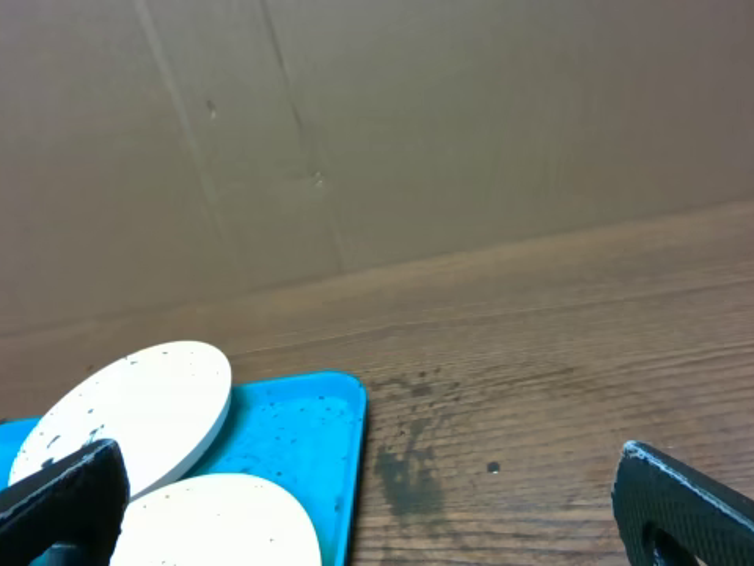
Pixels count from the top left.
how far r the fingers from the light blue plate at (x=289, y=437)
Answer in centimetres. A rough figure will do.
31 cm.
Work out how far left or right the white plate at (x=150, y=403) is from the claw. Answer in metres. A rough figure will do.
Left: 0.20 m.
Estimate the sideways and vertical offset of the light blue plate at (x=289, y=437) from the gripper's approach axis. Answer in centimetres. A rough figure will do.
Left: 6 cm; down: 20 cm.
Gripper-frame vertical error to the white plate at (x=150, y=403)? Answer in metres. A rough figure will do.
Down: 0.22 m.
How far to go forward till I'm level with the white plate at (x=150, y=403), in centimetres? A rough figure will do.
30 cm.
